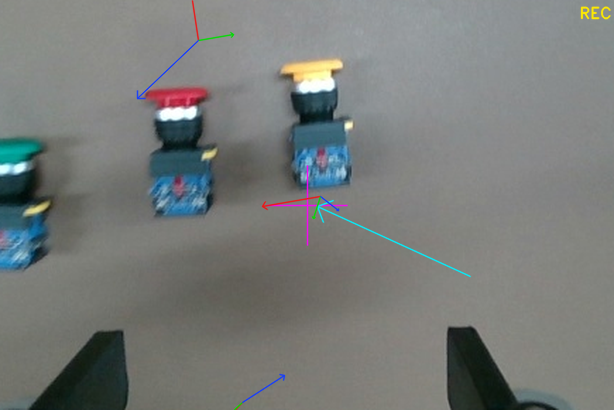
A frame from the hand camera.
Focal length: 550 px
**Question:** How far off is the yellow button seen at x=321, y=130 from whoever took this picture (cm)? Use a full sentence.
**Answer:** Seen from the camera, the yellow button seen at x=321, y=130 lies at a depth of 33.9 cm.

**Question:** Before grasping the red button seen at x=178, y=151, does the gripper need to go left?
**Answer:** Yes

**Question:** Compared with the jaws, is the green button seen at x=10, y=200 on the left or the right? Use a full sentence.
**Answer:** To center on the green button seen at x=10, y=200, the arm must translate left.

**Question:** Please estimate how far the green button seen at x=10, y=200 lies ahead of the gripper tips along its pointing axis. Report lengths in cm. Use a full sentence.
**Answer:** The along-axis distance from the fingertips to the green button seen at x=10, y=200 works out to 18.2 cm.

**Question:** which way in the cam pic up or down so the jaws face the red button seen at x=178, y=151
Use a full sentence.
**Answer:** From the wrist cam's viewpoint, getting the tool on the red button seen at x=178, y=151 means going up.

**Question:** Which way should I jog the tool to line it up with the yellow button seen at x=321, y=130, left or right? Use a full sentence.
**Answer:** The yellow button seen at x=321, y=130 lies to the gripper's right.

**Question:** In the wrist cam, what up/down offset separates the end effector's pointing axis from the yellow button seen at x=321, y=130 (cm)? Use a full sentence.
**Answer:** Viewed through the wrist-mounted camera, the yellow button seen at x=321, y=130 is displaced vertically from the gripper's boresight by 4.4 cm up.

